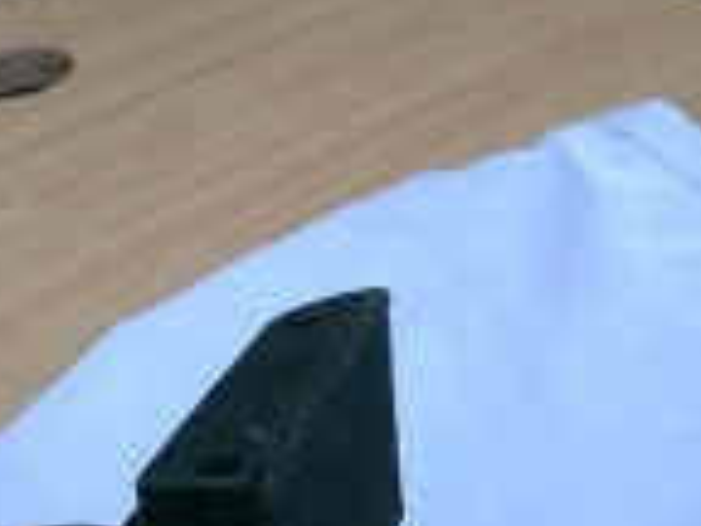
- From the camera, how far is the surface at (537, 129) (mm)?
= 392
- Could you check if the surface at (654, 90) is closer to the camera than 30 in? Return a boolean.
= True
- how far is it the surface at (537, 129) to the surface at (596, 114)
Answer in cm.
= 2.4
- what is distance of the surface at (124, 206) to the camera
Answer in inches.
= 14.9
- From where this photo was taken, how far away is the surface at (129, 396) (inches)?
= 9.9
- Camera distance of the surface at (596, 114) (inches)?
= 15.6
